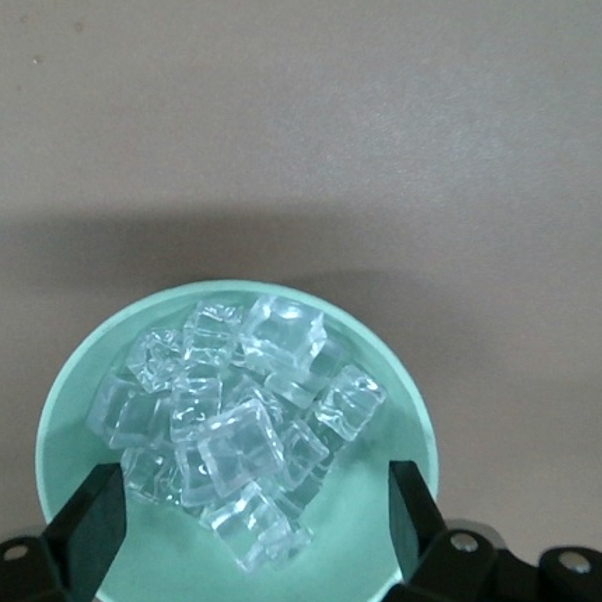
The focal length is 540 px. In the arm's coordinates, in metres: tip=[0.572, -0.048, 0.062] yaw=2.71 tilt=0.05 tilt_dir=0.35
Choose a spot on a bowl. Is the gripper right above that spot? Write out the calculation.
Bowl: at (171, 569)
Going straight down, the gripper lands at: (266, 423)
Offset right in the picture ≈ -0.039 m
Offset up in the picture ≈ -0.060 m
Picture right, in the arm's axes = (cos(yaw), sin(yaw)) = (cos(2.71), sin(2.71)) = (-0.908, 0.418)
Picture up, in the arm's axes = (-sin(yaw), cos(yaw)) = (-0.418, -0.908)
Move = offset right * picture right + offset up * picture up = -0.039 * (-0.908, 0.418) + (-0.060) * (-0.418, -0.908) = (0.060, 0.038) m
Goal = tip + move = (0.572, -0.048) + (0.060, 0.038) = (0.632, -0.010) m
Length of the move = sqrt(0.060^2 + 0.038^2) = 0.071 m
Lined up (within 0.02 m)? 0.071 >= 0.02, so no
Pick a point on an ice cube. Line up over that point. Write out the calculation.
Ice cube: at (283, 333)
Going straight down, the gripper lands at: (266, 423)
Offset right in the picture ≈ 0.007 m
Offset up in the picture ≈ 0.036 m
Picture right, in the arm's axes = (cos(yaw), sin(yaw)) = (cos(2.71), sin(2.71)) = (-0.908, 0.418)
Picture up, in the arm's axes = (-sin(yaw), cos(yaw)) = (-0.418, -0.908)
Move = offset right * picture right + offset up * picture up = 0.007 * (-0.908, 0.418) + 0.036 * (-0.418, -0.908) = (-0.021, -0.030) m
Goal = tip + move = (0.572, -0.048) + (-0.021, -0.030) = (0.551, -0.078) m
Length of the move = sqrt((-0.021)^2 + (-0.030)^2) = 0.037 m
Lined up before the move (within 0.02 m)? 0.037 >= 0.02, so no
